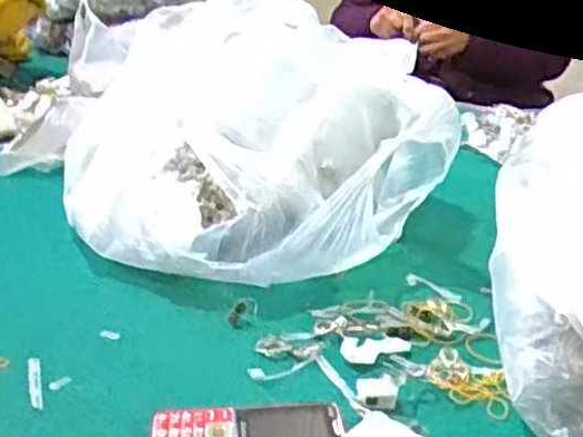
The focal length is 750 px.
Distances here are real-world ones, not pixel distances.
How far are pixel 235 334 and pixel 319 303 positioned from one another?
90 mm

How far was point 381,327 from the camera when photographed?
0.617m

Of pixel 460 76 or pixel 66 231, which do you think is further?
pixel 460 76

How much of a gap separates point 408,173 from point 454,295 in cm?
13.3

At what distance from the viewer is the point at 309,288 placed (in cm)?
68.7

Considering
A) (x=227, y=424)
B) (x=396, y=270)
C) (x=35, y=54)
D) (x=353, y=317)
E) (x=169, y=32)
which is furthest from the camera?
(x=35, y=54)

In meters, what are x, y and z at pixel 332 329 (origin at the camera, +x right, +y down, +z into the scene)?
(0.034, 0.091, 0.613)

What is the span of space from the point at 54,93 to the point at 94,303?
0.781 meters

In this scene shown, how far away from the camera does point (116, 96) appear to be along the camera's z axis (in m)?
0.848

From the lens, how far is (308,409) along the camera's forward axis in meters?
0.497

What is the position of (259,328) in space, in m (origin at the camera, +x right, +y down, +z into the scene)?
(-0.028, 0.094, 0.636)

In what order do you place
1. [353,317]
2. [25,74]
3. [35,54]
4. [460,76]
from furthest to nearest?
[35,54] > [460,76] > [25,74] > [353,317]

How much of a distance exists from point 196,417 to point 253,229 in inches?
8.51

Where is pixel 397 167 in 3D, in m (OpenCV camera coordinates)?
(0.102, -0.049, 0.726)

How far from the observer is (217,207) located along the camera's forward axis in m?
0.746

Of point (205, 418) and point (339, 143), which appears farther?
point (339, 143)

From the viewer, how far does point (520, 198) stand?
21.67 inches

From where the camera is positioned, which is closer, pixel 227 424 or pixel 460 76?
pixel 227 424

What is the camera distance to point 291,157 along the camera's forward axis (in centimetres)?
72.9

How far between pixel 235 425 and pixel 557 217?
0.255m

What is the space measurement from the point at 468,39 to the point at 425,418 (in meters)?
1.067

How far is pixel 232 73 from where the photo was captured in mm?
872

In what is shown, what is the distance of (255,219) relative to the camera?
654mm
